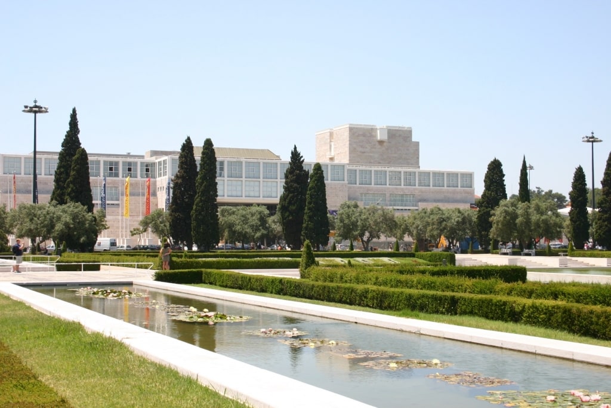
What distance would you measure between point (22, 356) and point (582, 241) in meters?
62.2

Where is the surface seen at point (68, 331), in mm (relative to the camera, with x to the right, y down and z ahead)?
(-4132, 2230, 12445)

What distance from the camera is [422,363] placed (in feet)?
34.5

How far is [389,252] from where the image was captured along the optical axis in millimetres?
50281

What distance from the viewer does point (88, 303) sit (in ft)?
66.1

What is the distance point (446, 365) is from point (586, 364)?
2073 millimetres

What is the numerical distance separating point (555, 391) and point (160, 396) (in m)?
4.68

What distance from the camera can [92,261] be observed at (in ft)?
131

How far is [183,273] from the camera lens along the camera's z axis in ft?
92.7

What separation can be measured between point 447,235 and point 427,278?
6138 cm

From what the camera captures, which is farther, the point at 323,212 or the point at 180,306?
the point at 323,212

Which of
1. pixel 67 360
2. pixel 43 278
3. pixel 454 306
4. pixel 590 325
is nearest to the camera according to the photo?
pixel 67 360

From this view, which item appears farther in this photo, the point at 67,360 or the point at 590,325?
the point at 590,325

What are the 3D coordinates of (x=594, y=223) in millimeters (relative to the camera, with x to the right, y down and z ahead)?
(25329, 1673, 62438)

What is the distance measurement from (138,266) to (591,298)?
29.0 m

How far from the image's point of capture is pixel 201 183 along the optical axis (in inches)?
2265

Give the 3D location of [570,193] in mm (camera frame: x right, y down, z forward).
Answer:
(24540, -939, 65938)

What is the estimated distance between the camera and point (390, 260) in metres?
43.0

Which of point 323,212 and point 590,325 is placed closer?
point 590,325

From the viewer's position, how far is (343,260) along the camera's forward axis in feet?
142

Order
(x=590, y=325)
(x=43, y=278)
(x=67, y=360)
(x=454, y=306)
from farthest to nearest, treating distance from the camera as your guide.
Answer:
(x=43, y=278)
(x=454, y=306)
(x=590, y=325)
(x=67, y=360)

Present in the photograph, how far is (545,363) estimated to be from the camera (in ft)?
34.6

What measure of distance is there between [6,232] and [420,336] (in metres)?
49.4
